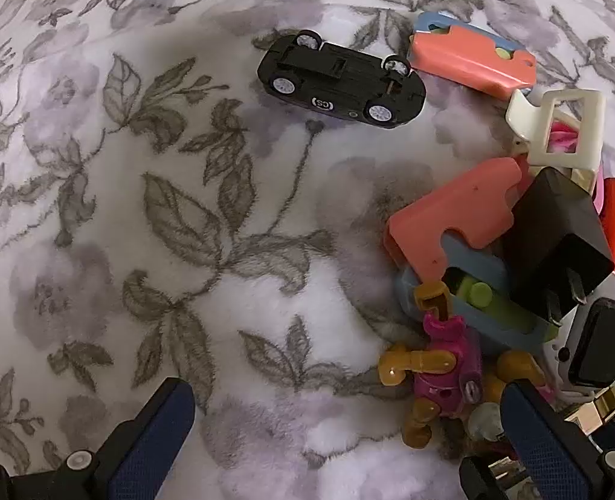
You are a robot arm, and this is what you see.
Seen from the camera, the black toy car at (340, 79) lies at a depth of 152 mm.
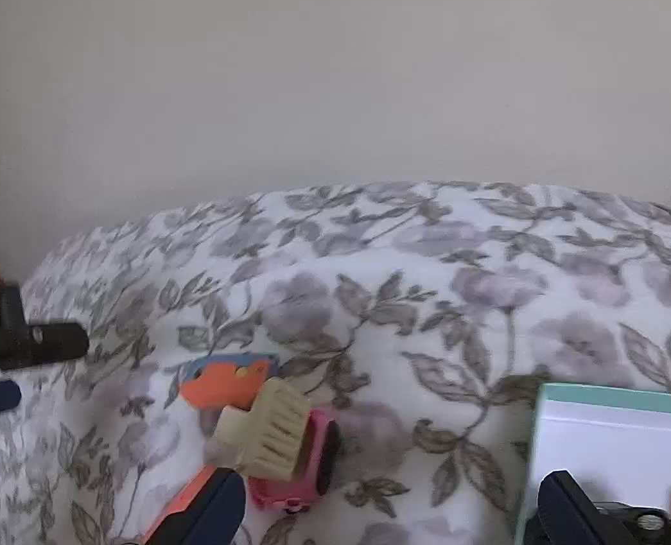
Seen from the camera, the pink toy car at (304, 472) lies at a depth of 191 mm.
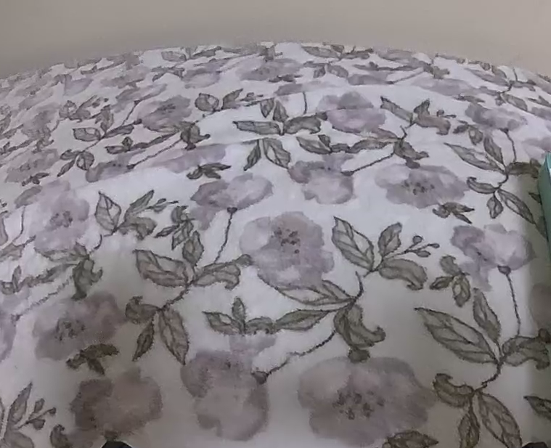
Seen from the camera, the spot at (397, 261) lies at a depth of 309 mm.
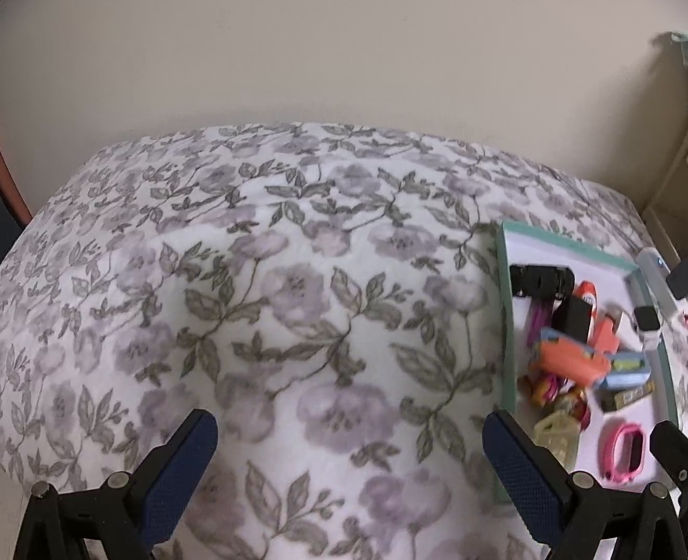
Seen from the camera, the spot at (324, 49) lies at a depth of 451 mm.
